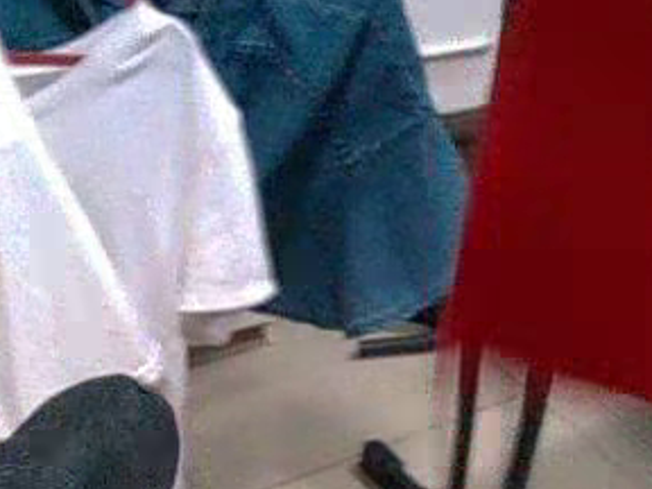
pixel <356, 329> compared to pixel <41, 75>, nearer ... Pixel <41, 75>.
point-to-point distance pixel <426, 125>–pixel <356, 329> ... 16 cm.
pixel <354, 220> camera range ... 67 cm.
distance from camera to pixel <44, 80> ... 55 cm.
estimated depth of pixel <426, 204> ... 68 cm.
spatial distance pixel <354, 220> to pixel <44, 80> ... 23 cm.
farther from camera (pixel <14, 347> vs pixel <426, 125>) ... Pixel <426, 125>.
